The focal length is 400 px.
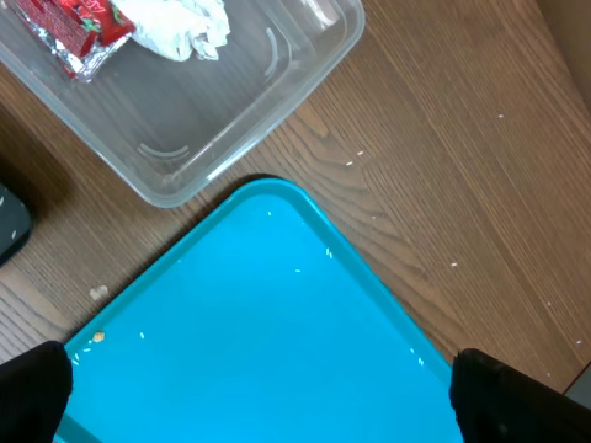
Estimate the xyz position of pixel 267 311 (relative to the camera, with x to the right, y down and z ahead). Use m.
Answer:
(-0.027, 0.085, 0.373)

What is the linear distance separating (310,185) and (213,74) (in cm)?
12.8

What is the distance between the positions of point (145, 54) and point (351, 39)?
0.174 metres

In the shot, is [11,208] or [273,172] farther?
[273,172]

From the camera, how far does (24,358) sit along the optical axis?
76 millimetres

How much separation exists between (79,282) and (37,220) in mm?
59

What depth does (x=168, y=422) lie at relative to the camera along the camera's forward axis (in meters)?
0.357

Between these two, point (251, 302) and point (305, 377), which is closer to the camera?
point (251, 302)

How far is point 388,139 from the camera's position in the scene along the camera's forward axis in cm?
39.0

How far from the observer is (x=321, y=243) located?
0.380 meters

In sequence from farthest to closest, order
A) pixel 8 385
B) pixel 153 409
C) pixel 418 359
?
pixel 418 359
pixel 153 409
pixel 8 385

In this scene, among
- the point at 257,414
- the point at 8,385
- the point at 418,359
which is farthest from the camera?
the point at 418,359

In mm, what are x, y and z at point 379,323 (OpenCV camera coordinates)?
(84, 103, 414)

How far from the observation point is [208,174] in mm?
327

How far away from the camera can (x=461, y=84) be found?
16.01 inches

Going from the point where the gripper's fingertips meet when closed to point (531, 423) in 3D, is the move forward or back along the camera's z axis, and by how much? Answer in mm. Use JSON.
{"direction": "back", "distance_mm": 23}

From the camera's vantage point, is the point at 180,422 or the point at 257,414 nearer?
the point at 180,422

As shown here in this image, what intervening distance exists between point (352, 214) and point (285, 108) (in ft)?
0.393

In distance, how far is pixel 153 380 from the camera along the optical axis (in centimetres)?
34.7

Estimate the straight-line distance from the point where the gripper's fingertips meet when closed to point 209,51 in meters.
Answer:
0.256

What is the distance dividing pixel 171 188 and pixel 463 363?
0.278m

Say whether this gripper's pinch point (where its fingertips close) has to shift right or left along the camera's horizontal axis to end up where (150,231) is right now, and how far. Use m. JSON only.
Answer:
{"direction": "left", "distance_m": 0.114}

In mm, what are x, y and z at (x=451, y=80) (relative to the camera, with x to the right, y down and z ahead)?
(151, -138, 403)

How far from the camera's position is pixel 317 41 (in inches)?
13.73

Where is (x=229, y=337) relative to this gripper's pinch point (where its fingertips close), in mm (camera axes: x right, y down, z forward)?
(-53, 73, 270)

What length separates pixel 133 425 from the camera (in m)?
0.347

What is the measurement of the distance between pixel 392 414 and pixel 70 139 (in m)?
0.414
